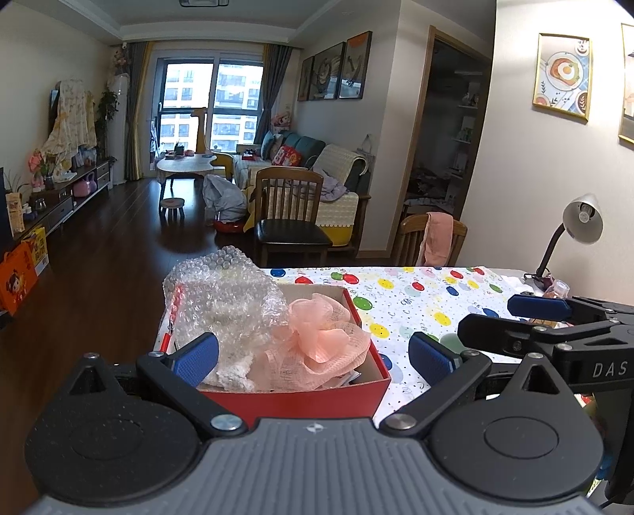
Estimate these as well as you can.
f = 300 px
quick check: point (x=157, y=141) or point (x=330, y=501) closer to cam? Return JSON.
=> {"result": "point (x=330, y=501)"}
From the camera, how far is point (x=224, y=240)? Give it in metres. Return JSON.
=> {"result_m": 2.51}
Camera distance of point (x=444, y=191)? Give it in metres. Return JSON.
=> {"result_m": 3.47}
Which object has the greater depth, point (x=393, y=285) or point (x=126, y=160)? Return JSON.
=> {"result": "point (x=126, y=160)"}
i need the depth for point (x=335, y=231)
Give it in metres. Return JSON.
=> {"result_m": 2.20}
